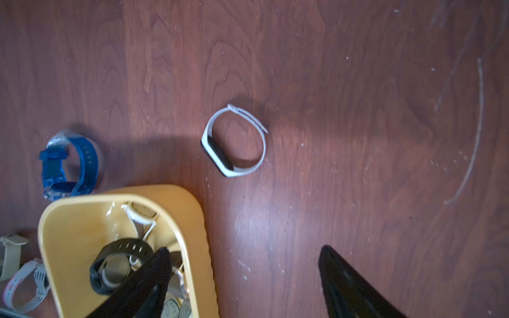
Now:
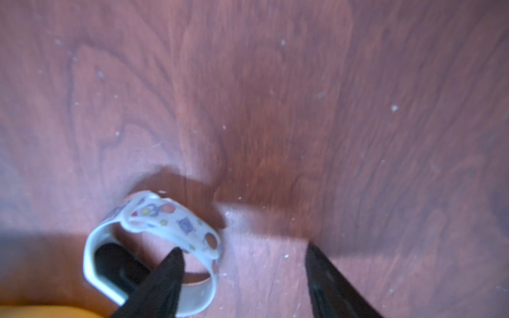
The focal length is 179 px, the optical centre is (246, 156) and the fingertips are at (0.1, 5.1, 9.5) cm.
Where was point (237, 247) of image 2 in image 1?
[275, 139]
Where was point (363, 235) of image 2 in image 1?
[343, 127]
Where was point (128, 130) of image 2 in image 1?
[229, 76]
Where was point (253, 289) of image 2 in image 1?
[283, 170]
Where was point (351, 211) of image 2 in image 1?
[334, 113]
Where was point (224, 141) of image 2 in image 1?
[272, 78]
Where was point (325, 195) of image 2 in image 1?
[320, 104]
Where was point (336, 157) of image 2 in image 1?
[324, 83]
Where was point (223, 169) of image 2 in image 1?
[270, 93]
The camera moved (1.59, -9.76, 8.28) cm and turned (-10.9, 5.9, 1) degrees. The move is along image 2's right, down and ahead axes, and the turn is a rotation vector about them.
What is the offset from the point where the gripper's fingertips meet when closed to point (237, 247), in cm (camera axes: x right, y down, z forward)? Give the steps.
Match in image 1: (275, 139)
Lens distortion: small
Corrected for the turn = (275, 139) rotated by (10.9, -5.9, -1) degrees = (256, 104)
Disparity in y = 104 - 247 = -143 px
Pixels from centre = 104 - 156 = -52 px
Depth = (focal length * move down - pixels from centre * move ahead) / disparity = (179 * (-9.76) - (-52) * 8.28) / (-143) = (-1747.04 - (-430.56)) / (-143) = -1316.48 / (-143) = 9.2 cm
Right of the camera ≈ -0.4 cm
Down from the camera ≈ 4.4 cm
From the fingertips = (right, down, depth) - fingertips = (-0.4, 4.4, 9.2) - (0.1, 5.1, 9.5) = (-0.5, -0.7, -0.3) cm
Is that point where the fingertips would close? yes
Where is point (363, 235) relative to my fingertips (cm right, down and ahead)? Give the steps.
Match in image 1: (343, 127)
Lens distortion: small
Corrected for the turn = (343, 127) rotated by (10.9, -5.9, -1) degrees = (324, 91)
Disparity in y = 91 - 235 = -144 px
Pixels from centre = 91 - 156 = -65 px
Depth = (focal length * move down - pixels from centre * move ahead) / disparity = (179 * (-9.76) - (-65) * 8.28) / (-144) = (-1747.04 - (-538.2)) / (-144) = -1208.84 / (-144) = 8.4 cm
Right of the camera ≈ 5.5 cm
Down from the camera ≈ 3.5 cm
From the fingertips = (right, down, depth) - fingertips = (5.5, 3.5, 8.4) - (0.1, 5.1, 9.5) = (5.4, -1.6, -1.1) cm
Is that point where the fingertips would close? no
